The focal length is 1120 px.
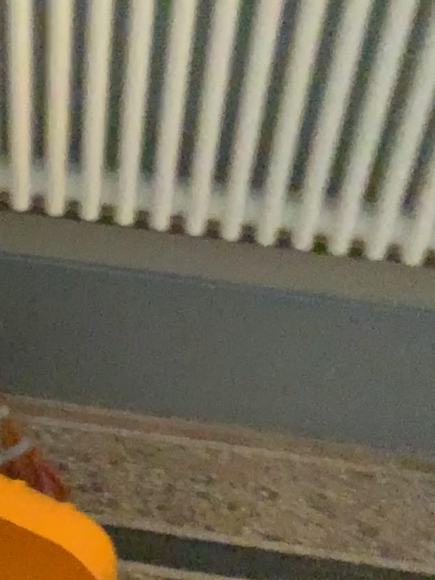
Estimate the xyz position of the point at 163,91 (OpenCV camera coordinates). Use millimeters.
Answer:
(-64, -233, 1326)

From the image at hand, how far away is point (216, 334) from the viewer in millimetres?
1647

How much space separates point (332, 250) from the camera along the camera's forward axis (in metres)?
1.48

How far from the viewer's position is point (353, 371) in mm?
1673

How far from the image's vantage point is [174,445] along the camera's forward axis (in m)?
1.73

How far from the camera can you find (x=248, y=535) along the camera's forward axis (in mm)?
1626

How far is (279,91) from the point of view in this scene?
1.33 m

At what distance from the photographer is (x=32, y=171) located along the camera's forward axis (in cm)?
139

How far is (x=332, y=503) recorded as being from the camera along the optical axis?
168cm

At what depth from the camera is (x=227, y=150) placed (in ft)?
4.44
